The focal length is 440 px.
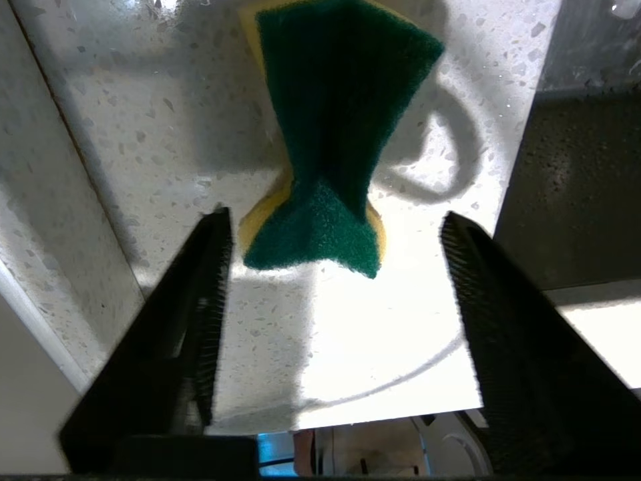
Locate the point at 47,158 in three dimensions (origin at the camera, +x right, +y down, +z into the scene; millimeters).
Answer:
(-80, -24, 124)

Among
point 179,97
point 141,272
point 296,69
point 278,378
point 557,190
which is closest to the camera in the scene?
point 296,69

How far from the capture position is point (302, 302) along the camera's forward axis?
198 millimetres

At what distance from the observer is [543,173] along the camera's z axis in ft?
1.088

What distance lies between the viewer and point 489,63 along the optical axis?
138 mm

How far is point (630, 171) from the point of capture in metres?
0.338

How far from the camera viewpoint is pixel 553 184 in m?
0.322

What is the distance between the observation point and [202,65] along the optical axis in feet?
0.426

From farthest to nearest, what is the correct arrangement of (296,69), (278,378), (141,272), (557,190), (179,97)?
(557,190) > (278,378) > (141,272) > (179,97) > (296,69)

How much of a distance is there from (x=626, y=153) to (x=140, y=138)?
0.370 m

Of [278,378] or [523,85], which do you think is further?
[278,378]

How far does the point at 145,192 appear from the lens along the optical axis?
153 mm

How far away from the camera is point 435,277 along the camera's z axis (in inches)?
7.66

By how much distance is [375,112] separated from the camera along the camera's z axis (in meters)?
0.111

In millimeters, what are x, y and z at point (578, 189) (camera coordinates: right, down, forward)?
(185, -37, 320)

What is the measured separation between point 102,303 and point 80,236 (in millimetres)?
26

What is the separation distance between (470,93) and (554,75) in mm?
296

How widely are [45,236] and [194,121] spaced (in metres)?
0.057

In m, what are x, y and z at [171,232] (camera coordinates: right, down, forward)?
(-0.058, -0.003, 0.167)

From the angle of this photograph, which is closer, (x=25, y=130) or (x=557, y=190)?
(x=25, y=130)

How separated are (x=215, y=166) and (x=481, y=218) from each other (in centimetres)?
10.7

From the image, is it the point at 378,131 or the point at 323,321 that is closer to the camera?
the point at 378,131

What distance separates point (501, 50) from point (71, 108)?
0.134 metres
